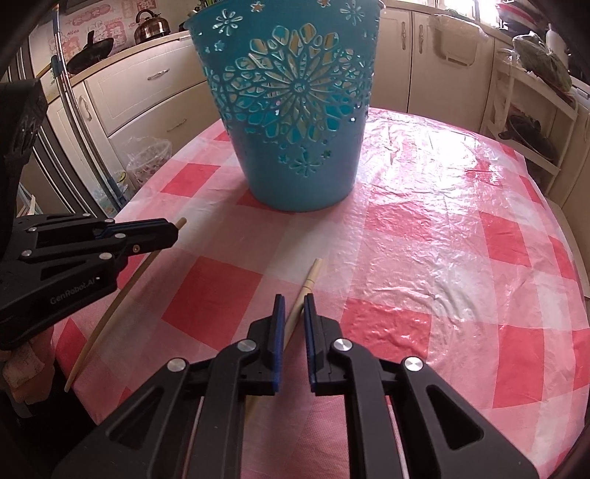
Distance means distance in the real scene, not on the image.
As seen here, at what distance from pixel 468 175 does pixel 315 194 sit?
0.184 metres

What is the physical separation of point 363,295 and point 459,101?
106.8 centimetres

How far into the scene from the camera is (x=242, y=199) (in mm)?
196

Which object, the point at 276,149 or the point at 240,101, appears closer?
the point at 240,101

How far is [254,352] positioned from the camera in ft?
0.241

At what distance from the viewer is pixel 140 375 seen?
10.2 centimetres

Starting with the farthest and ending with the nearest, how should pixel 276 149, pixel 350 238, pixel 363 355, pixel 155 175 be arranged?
pixel 155 175
pixel 350 238
pixel 276 149
pixel 363 355

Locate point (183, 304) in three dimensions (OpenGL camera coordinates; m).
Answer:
(-0.075, -0.039, -0.136)

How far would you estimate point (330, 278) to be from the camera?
0.460 feet

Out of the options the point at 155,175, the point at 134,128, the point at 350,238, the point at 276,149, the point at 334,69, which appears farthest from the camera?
the point at 134,128

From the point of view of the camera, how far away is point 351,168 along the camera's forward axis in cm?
16.3

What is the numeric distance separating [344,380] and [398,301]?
76 mm

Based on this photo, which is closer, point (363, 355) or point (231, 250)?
point (363, 355)

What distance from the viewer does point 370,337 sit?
0.371 feet

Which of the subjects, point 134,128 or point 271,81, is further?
point 134,128

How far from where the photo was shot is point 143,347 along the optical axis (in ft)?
0.379

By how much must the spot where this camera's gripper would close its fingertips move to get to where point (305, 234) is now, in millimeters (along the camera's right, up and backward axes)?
(6, 46, -36)

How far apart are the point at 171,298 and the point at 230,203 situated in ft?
0.318

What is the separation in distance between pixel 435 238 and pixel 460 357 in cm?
9.0

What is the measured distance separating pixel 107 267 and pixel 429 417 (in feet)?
0.432

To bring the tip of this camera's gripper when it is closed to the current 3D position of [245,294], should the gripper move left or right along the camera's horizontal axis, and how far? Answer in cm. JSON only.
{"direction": "left", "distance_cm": 3.3}

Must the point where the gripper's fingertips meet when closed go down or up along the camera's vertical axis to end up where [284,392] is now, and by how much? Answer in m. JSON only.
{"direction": "down", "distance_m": 0.038}

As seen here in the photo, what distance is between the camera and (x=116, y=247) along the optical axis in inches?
3.69

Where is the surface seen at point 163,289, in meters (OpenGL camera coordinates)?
(-0.096, -0.031, -0.144)

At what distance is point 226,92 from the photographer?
10.6 centimetres

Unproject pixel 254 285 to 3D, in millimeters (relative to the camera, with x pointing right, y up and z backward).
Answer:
(-26, -25, -141)

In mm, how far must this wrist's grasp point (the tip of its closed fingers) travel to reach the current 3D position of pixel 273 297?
17
